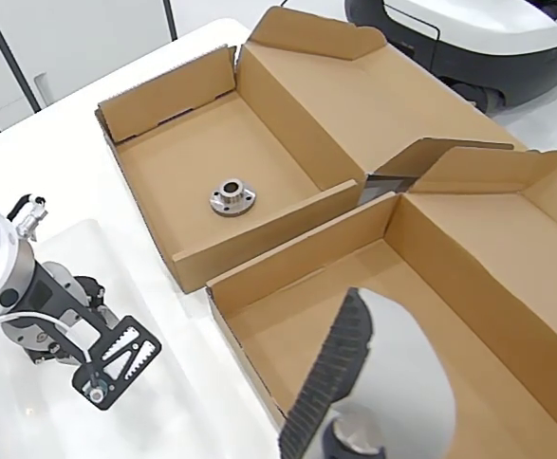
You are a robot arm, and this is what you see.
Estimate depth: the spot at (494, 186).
612 mm
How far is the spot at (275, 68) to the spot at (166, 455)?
519 mm
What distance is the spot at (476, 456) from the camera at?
416 mm
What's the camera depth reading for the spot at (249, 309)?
505 mm
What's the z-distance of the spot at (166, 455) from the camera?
408 mm
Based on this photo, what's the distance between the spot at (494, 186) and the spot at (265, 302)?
297 mm
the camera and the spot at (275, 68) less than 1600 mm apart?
yes
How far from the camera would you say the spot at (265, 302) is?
512 mm
